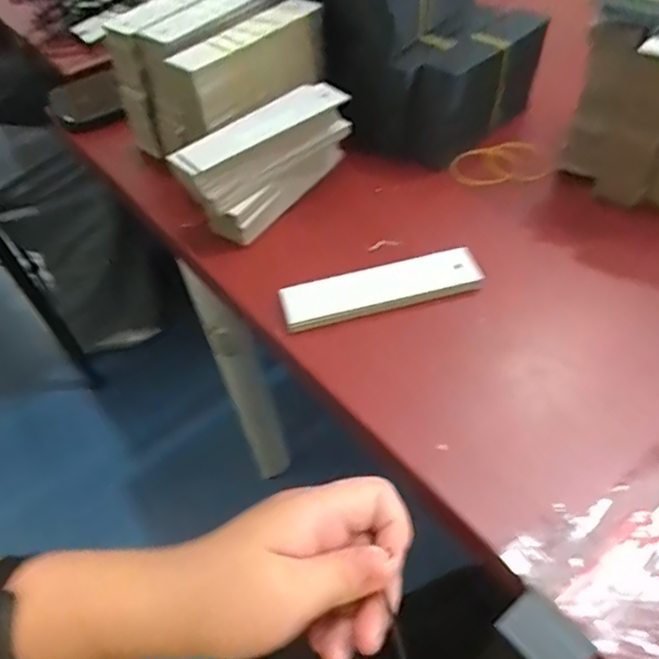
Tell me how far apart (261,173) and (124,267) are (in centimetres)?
94.8

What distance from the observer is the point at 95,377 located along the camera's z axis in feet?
4.876

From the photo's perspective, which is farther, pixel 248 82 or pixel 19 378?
pixel 19 378

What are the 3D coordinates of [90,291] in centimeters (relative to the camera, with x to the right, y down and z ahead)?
(-52.9, -8.4, 131.3)

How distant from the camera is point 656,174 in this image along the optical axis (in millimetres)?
415

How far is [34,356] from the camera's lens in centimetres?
148.4

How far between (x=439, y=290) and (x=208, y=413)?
1039mm

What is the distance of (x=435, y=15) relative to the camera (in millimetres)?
476

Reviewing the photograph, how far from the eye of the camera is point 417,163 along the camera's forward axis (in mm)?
484

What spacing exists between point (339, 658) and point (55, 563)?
0.460 ft

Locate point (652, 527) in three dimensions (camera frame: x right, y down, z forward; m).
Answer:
(0.149, 0.091, 0.273)

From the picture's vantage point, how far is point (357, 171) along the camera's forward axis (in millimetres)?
477

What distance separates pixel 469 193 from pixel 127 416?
1.229 m

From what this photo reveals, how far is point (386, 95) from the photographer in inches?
18.26

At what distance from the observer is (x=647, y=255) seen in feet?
1.337

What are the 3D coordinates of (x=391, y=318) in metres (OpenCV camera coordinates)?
(0.040, -0.007, 0.381)

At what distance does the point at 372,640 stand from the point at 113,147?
498 mm

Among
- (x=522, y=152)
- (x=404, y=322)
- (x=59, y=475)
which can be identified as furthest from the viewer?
(x=59, y=475)

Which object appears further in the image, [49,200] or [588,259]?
[49,200]

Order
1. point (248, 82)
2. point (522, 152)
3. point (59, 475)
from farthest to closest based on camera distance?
point (59, 475) → point (522, 152) → point (248, 82)

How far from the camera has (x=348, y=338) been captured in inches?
14.94

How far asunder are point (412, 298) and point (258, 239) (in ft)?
0.421
